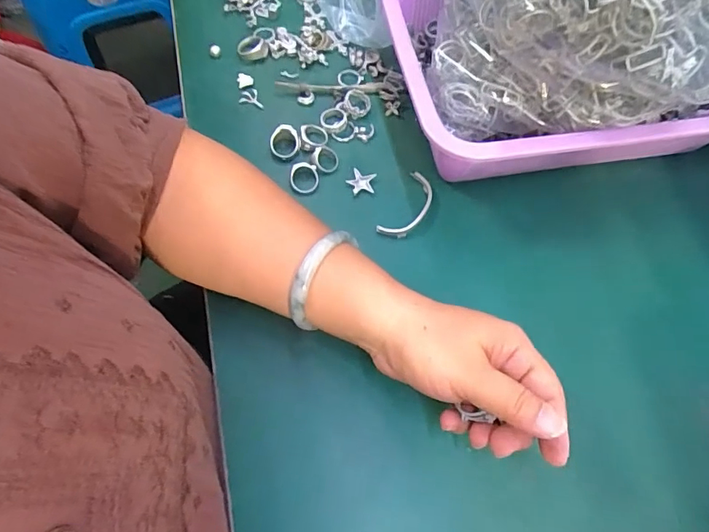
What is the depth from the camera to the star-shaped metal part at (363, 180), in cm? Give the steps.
Edges: (353, 168), (374, 193)
Physical size across the line of sight ≈ 2.7 cm
Size in the image = √((374 - 353)² + (193 - 168)²) = 33 px
Focal length ≈ 470 px
Depth = focal length × physical size / size in the image = 470 × 2.7 / 33 = 38.5 cm
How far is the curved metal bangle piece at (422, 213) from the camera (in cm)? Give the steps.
Edges: (422, 175), (384, 236)
Physical size across the line of sight ≈ 5.8 cm
Size in the image = √((422 - 384)² + (236 - 175)²) = 72 px
Depth = focal length × physical size / size in the image = 470 × 5.8 / 72 = 37.9 cm
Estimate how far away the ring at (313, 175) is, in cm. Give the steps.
Edges: (304, 161), (304, 195)
Physical size across the line of sight ≈ 2.7 cm
Size in the image = 195 - 161 = 34 px
Depth = focal length × physical size / size in the image = 470 × 2.7 / 34 = 37.3 cm
